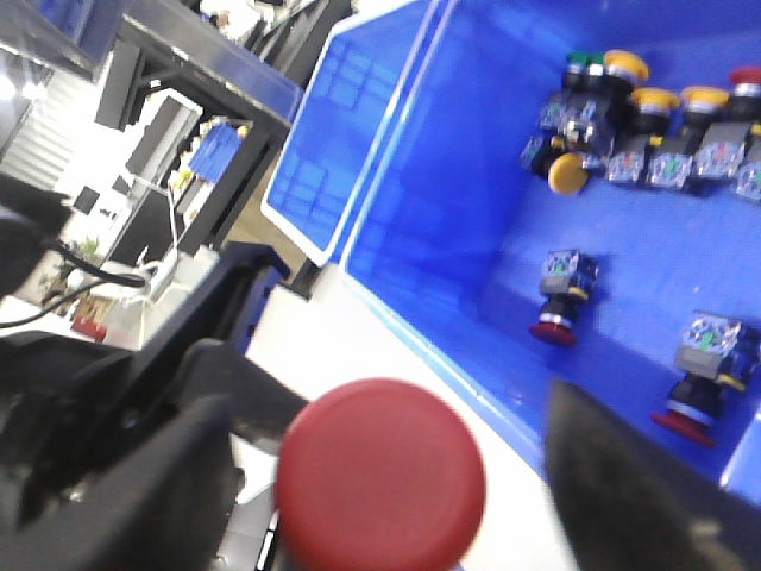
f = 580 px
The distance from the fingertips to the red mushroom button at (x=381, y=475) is 0.017 m.
